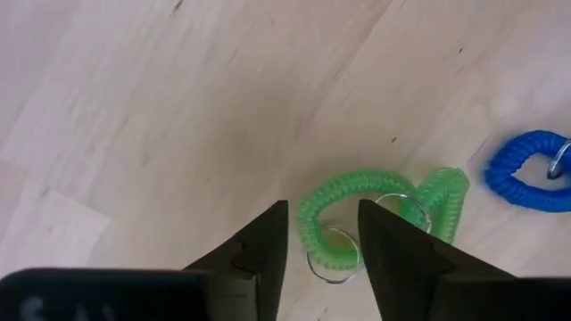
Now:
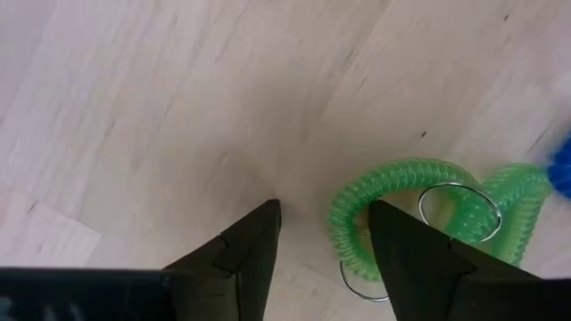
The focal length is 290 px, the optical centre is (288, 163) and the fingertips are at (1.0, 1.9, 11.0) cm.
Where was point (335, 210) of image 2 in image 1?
[303, 210]
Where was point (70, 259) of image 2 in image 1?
[79, 240]
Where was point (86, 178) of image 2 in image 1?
[97, 172]
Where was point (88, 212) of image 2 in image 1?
[98, 200]
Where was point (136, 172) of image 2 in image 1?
[144, 166]
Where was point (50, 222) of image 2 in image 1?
[61, 207]
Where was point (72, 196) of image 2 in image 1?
[83, 185]
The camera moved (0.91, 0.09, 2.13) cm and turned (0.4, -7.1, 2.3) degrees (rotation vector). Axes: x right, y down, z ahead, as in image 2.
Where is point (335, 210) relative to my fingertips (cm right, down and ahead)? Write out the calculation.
Match in image 1: (303, 210)
Lens distortion: small
Without the rotation = (303, 210) rotated by (-0.4, 7.1, -2.3) degrees = (341, 211)
Parallax in x = 341 - 335 = 6 px, too small to triangulate
Depth ≈ 9.6 cm
Right of the camera = (x - centre x) · depth / focal length = (335 - 288) · 9.6 / 290 = 1.6 cm
Down from the camera = (y - centre y) · depth / focal length = (210 - 163) · 9.6 / 290 = 1.6 cm
Offset = (right, down, depth) - fingertips = (1.6, 1.6, 9.6) - (1.0, 1.9, 11.0) = (0.6, -0.3, -1.4) cm
Is that point where the fingertips would close? yes
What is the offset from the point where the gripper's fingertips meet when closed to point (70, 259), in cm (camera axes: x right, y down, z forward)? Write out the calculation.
Match in image 1: (79, 240)
Lens distortion: small
Without the rotation = (79, 240) rotated by (-0.4, 7.1, -2.3) degrees = (132, 243)
Parallax in x = 132 - 70 = 62 px
Pixels from centre = 132 - 288 = -156 px
Depth = (focal length · move right - pixels from centre · move ahead) / parallax = (290 · 0.91 - (-156) · 2.13) / 62 = (263.9 - (-332.28)) / 62 = 596.18 / 62 = 9.6 cm
Right of the camera = (x - centre x) · depth / focal length = (70 - 288) · 9.6 / 290 = -7.2 cm
Down from the camera = (y - centre y) · depth / focal length = (259 - 163) · 9.6 / 290 = 3.2 cm
Offset = (right, down, depth) - fingertips = (-7.2, 3.2, 9.6) - (1.0, 1.9, 11.0) = (-8.2, 1.3, -1.4) cm
Is that point where the fingertips would close? no
